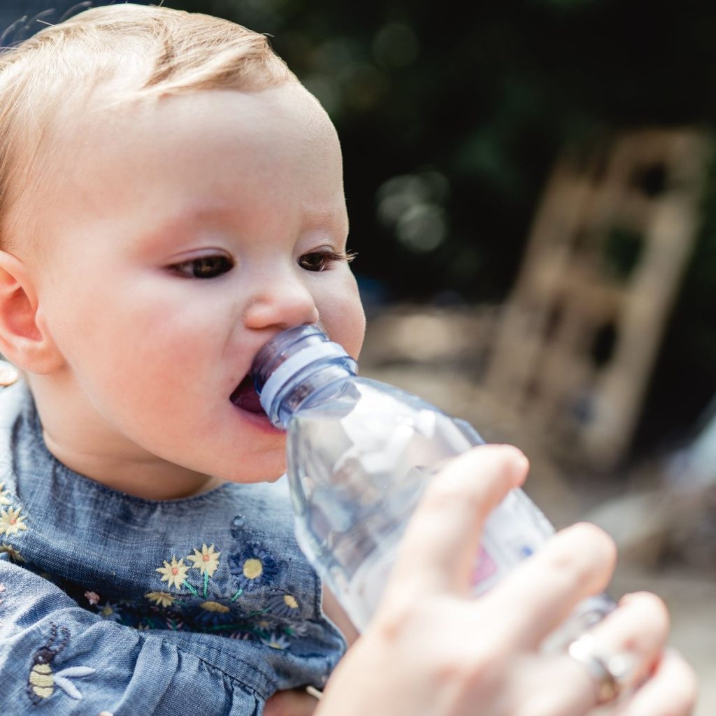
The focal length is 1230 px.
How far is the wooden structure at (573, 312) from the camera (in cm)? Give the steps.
Opposite edges: (688, 126), (579, 459)
Actual size ~ 35.9 cm
Size in the image = sqrt((688 - 579)**2 + (459 - 126)**2) = 350 px
Distance from the camera = focal length * actual size / size in the image = 1230 * 35.9 / 350 = 126.2 cm
